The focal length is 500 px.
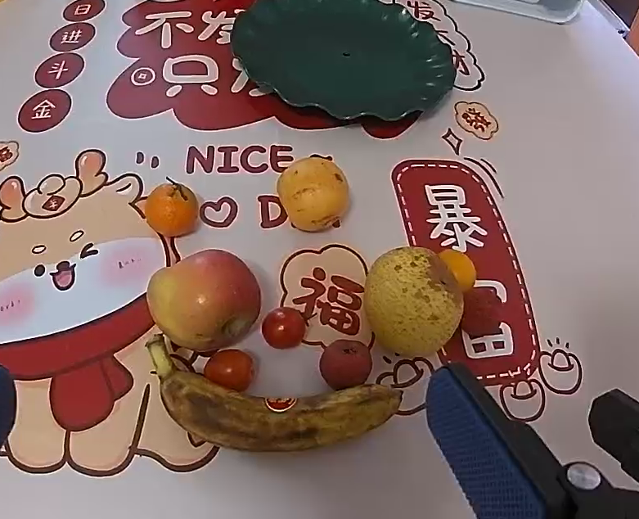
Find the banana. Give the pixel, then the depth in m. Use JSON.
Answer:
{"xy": [275, 411], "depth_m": 0.277}

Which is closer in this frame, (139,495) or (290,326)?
(139,495)

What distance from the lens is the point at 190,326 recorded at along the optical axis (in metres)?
0.284

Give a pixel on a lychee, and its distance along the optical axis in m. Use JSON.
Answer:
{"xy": [480, 312], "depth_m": 0.370}

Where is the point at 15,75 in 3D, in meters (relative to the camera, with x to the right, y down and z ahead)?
(-0.323, -0.200, 0.447)

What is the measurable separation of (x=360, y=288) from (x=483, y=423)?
27.5 cm

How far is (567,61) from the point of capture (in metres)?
0.603

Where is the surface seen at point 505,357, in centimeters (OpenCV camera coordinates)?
(14.1, 7.3, 35.6)

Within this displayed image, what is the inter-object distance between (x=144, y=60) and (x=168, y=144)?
0.443ft

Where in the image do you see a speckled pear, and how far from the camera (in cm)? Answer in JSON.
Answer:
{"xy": [411, 300], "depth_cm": 30.5}

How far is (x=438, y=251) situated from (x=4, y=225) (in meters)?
0.353

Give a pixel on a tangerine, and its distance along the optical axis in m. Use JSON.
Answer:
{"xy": [170, 208], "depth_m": 0.345}

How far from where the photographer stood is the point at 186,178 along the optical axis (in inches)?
15.73

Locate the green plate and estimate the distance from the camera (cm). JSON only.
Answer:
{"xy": [340, 65], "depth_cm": 50.1}

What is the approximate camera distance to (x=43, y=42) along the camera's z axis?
1.585 feet

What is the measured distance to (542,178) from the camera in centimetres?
46.5

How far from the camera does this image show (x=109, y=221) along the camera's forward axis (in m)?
0.367

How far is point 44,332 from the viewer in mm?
310

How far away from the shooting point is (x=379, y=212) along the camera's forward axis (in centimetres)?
41.0

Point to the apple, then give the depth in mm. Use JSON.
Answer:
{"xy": [203, 300], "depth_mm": 286}

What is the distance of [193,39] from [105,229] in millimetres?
269

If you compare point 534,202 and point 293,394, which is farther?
point 534,202
